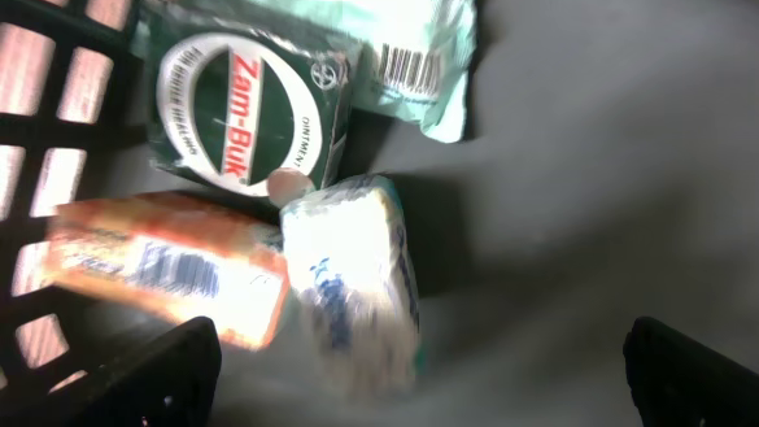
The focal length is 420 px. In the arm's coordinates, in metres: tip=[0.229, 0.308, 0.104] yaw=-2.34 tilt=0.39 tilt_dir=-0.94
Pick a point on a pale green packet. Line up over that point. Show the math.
Pale green packet: pixel (396, 3)
Spot straight below the gripper: (411, 322)
Gap right in the picture ≈ -0.003 m
Gap up in the picture ≈ 0.091 m
Picture right, in the arm's axes = (cos(yaw), sin(yaw)) = (cos(-2.34), sin(-2.34)) = (-0.696, -0.718)
Picture up, in the arm's axes = (-sin(yaw), cos(yaw)) = (0.718, -0.696)
Move = gap right × picture right + gap up × picture up = -0.003 × (-0.696, -0.718) + 0.091 × (0.718, -0.696) = (0.067, -0.061) m
New position = tip + move = (0.229, 0.308) + (0.067, -0.061) = (0.296, 0.247) m
Distance to move = √(0.067² + (-0.061)²) = 0.091 m
Lined up before moving (within 0.02 m)? 0.091 ≥ 0.02, so no
